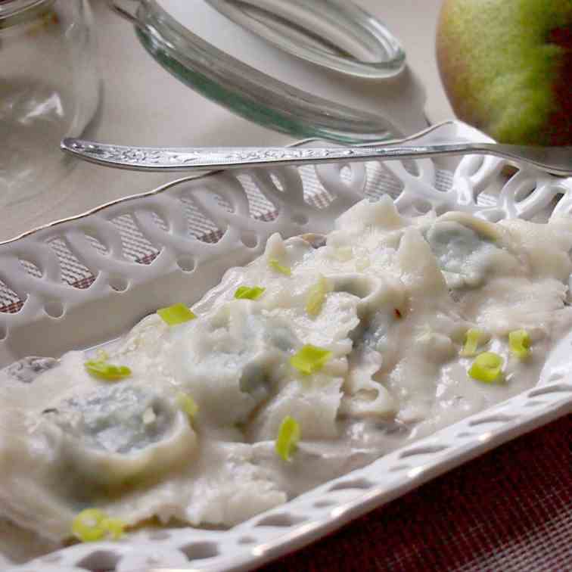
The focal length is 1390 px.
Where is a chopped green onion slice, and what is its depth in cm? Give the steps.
Pixel: (96, 526)
Edge pixels: (72, 524), (123, 528)
Apparent span = √((123 − 72)² + (528 − 524)²) = 51 px
True span ≈ 1.1 cm
Depth = focal length × true span ÷ apparent span = 1390 × 1.1 ÷ 51 = 30.0 cm
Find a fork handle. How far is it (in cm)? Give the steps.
Pixel: (246, 153)
Edge pixels: (64, 150), (485, 150)
Apparent span = 485 − 64 = 421 px
True span ≈ 12.4 cm
Depth = focal length × true span ÷ apparent span = 1390 × 12.4 ÷ 421 = 40.9 cm
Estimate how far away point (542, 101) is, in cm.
45.3
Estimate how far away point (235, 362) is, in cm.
33.9
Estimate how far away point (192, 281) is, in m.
0.392
